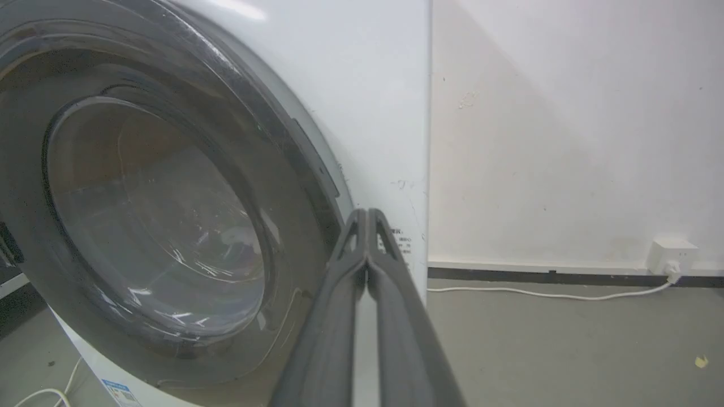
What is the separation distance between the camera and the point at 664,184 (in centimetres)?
66.6

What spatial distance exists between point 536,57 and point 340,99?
0.63 metres

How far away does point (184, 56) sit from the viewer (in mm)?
177

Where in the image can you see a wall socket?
(671,254)

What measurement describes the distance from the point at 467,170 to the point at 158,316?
71.7cm

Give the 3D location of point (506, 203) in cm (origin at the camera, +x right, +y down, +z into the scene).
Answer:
(40.4, 0.6, 75.3)

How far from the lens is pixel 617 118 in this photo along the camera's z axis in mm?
629

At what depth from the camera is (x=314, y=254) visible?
8.44 inches

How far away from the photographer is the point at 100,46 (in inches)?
7.61

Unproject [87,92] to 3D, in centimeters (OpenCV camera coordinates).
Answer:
(-24.8, -9.9, 24.1)

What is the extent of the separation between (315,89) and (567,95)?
68.9cm

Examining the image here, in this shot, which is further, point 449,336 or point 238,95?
point 449,336

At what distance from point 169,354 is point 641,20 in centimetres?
104.9

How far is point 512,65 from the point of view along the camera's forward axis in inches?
24.79

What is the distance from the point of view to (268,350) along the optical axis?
11.26 inches

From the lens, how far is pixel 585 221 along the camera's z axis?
733 millimetres

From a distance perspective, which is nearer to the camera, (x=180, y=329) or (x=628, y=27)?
(x=180, y=329)

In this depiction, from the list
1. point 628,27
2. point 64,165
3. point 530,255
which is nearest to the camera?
point 64,165
